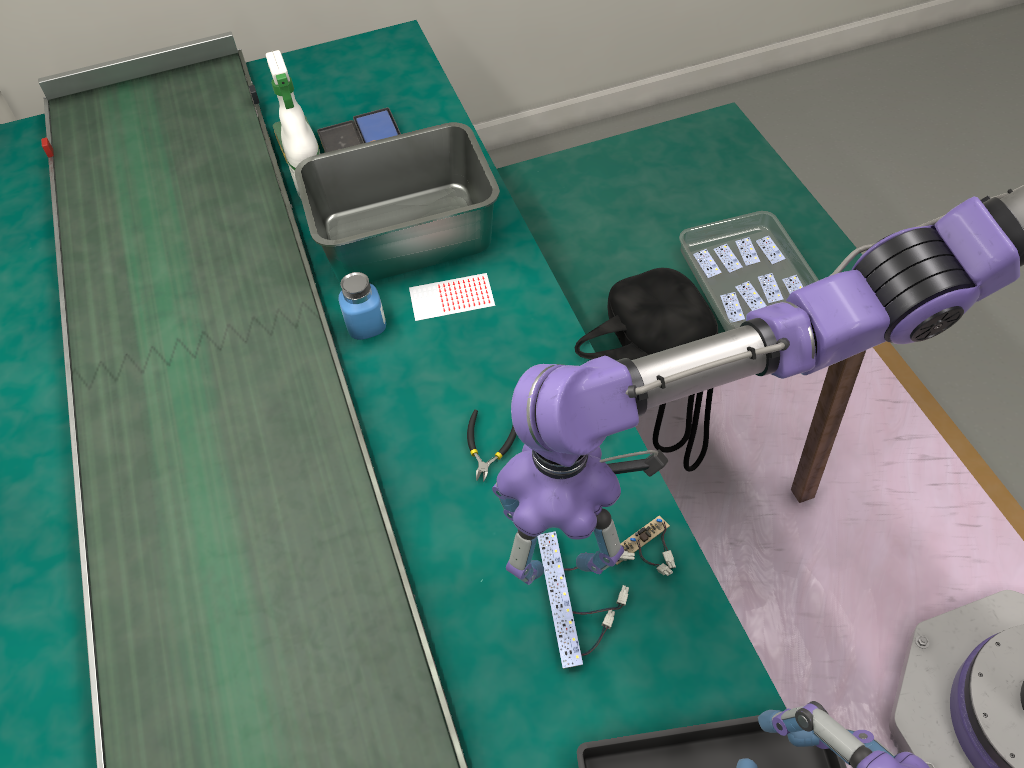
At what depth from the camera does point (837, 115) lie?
9.741ft

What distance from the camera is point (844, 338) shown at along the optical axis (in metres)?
0.989

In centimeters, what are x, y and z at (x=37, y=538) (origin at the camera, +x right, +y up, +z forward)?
(-65.7, -21.4, 134.4)

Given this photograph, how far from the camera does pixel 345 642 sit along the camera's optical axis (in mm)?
1192

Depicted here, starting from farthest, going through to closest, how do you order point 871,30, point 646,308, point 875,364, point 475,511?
1. point 871,30
2. point 875,364
3. point 646,308
4. point 475,511

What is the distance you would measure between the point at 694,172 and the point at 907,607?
98.5cm

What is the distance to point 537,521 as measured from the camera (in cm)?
103.5

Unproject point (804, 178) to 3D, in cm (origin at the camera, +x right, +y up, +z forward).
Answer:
(84.5, 59.3, 280.4)

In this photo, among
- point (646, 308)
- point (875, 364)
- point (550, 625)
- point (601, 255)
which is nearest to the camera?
point (550, 625)

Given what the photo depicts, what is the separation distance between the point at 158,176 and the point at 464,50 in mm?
1196

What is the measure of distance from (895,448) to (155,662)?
5.512 feet

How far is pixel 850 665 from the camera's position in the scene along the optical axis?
1.919m

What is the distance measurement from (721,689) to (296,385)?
735 millimetres

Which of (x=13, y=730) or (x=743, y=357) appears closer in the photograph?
(x=743, y=357)

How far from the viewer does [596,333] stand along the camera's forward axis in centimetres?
150.5

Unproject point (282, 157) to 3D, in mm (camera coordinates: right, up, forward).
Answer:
(-431, 425, 1823)

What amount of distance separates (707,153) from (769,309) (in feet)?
3.008

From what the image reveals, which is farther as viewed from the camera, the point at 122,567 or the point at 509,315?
the point at 509,315

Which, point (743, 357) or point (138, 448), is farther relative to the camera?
point (138, 448)

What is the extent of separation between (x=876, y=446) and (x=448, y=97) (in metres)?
1.234

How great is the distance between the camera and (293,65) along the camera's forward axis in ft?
6.580

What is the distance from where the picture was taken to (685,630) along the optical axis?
1.203m

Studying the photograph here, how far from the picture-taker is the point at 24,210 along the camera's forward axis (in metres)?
1.776
